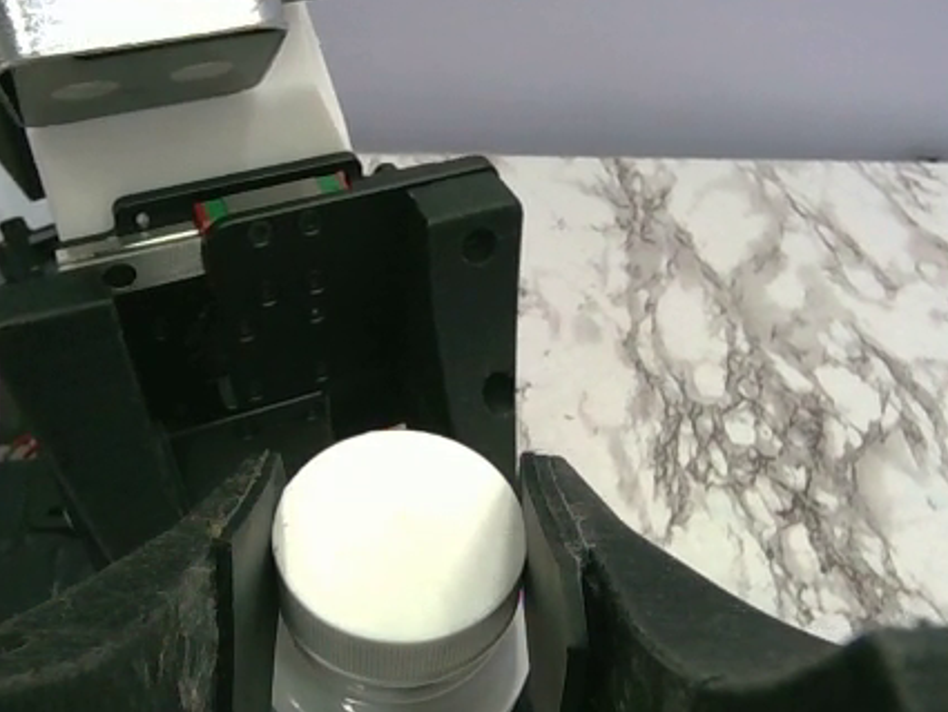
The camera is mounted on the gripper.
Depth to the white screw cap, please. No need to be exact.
13 centimetres
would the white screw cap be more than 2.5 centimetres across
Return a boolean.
true
